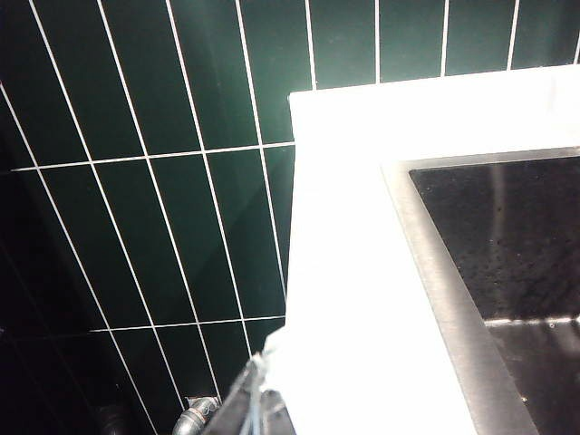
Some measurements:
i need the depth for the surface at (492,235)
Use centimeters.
Its depth is about 43 cm.

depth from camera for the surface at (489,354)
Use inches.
The camera is 8 in from the surface at (489,354).

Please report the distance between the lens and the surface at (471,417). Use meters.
It's roughly 0.18 m from the lens.

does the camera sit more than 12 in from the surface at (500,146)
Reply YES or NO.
YES

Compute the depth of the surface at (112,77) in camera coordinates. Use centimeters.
The camera is 51 cm from the surface at (112,77).

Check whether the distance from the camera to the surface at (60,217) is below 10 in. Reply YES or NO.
NO

